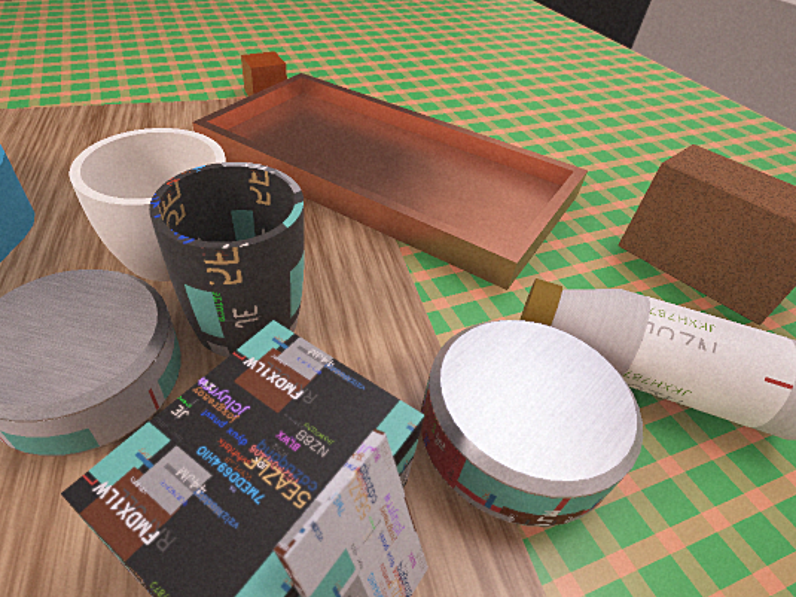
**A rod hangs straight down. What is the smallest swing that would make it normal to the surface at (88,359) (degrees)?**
0

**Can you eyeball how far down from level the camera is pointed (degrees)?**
44

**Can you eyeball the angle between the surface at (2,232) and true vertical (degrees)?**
0

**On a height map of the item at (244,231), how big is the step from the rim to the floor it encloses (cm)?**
6.6

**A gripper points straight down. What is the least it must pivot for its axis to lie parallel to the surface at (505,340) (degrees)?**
90

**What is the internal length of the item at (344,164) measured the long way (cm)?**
24.5

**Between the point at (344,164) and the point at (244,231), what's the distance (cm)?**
13.6

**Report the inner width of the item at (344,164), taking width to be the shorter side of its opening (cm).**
11.2

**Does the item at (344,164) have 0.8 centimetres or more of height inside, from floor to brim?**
Yes

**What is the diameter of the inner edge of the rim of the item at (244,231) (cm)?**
5.7

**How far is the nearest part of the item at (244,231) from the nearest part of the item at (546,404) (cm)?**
7.2

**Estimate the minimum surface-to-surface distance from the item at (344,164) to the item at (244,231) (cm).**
7.9

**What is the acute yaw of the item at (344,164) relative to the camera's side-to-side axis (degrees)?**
32

